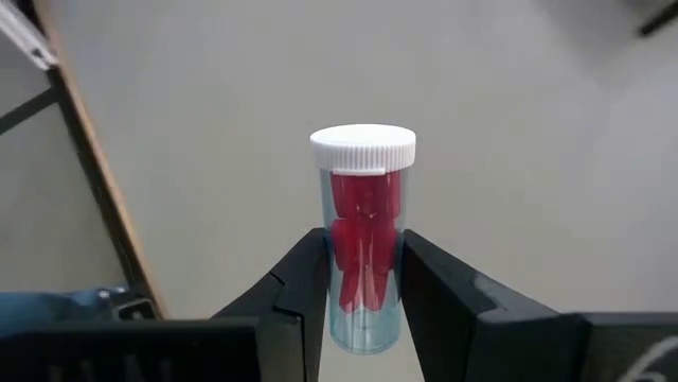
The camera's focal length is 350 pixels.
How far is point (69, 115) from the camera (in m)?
0.380
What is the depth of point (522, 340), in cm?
4.5
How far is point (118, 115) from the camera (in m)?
0.370
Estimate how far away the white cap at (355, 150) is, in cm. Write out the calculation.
True size ≈ 2.4 cm
Opposite edges: (314, 150), (414, 150)
Apparent size = 414 - 314 = 100 px
Distance from the camera = focal length · true size / apparent size = 350 · 2.4 / 100 = 8.4 cm
